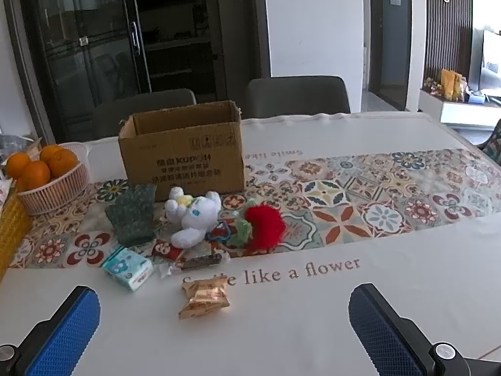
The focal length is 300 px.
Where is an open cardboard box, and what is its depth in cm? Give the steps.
Position in the image: (182, 152)
Opposite edges: (122, 158), (242, 145)
Apparent size = sqrt((242 - 122)**2 + (158 - 145)**2) = 121 px
True size ~ 22.6 cm
Distance from the camera = focal length * true size / apparent size = 300 * 22.6 / 121 = 56.0 cm
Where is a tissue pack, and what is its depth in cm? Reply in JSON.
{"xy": [128, 267], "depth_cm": 43.4}
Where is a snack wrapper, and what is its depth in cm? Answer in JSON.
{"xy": [203, 299], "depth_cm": 37.2}
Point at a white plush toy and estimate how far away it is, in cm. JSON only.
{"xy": [194, 218], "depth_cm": 48.6}
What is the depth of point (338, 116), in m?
0.92
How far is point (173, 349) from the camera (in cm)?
34.8
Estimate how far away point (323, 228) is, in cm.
50.3
